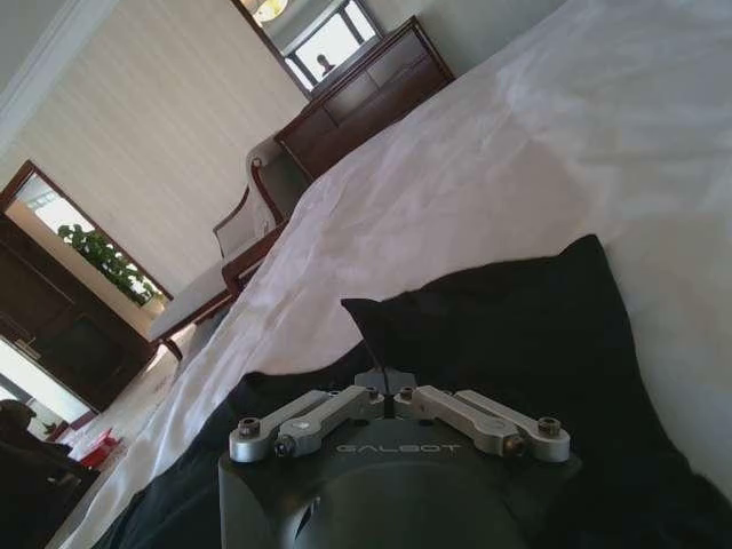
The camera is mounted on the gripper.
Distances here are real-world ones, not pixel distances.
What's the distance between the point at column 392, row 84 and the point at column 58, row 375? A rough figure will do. I'd say 394 cm.
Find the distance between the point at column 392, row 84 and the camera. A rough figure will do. Depth: 275 cm.
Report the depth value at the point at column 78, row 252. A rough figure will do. I'd say 479 cm.
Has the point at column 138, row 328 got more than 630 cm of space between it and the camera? no
